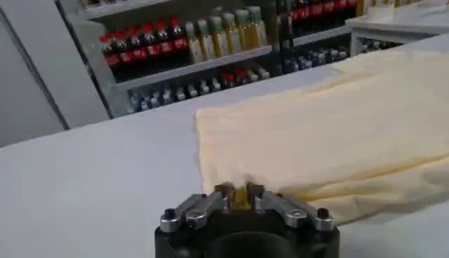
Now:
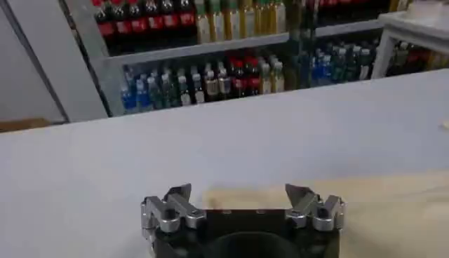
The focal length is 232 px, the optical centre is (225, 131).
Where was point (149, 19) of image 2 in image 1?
[149, 47]
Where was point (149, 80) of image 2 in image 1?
[152, 100]
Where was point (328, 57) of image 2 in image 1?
[310, 62]
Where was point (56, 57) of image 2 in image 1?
[68, 93]
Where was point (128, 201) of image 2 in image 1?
[144, 156]
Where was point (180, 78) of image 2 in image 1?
[179, 95]
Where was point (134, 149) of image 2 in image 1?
[146, 130]
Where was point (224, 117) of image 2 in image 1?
[212, 103]
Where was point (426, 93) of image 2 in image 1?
[366, 67]
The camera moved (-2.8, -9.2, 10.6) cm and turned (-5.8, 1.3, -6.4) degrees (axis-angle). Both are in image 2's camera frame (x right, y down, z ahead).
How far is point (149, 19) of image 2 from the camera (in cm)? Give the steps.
In image 1: (149, 47)
Lens distortion: small
With the camera's turn undone = (149, 47) rotated by (5.8, -1.3, 6.4) degrees = (151, 10)
Shift in y = 10 − 19 = -9 px, too small to triangulate
Depth by eye ≈ 101.6 cm
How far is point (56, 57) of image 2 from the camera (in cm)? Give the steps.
In image 1: (68, 93)
Lens distortion: small
With the camera's turn undone = (68, 93) rotated by (5.8, -1.3, 6.4) degrees = (63, 49)
Shift in y = 49 − 57 = -8 px, too small to triangulate
Depth by eye ≈ 160.9 cm
